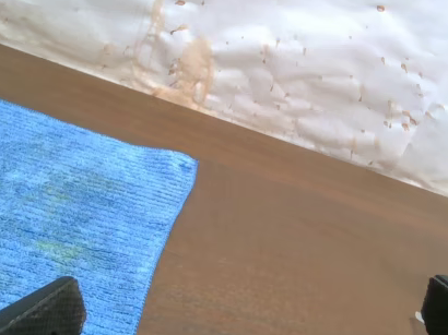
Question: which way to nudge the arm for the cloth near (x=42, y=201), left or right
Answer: Left

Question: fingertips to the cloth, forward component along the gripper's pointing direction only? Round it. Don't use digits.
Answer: Nineteen centimetres

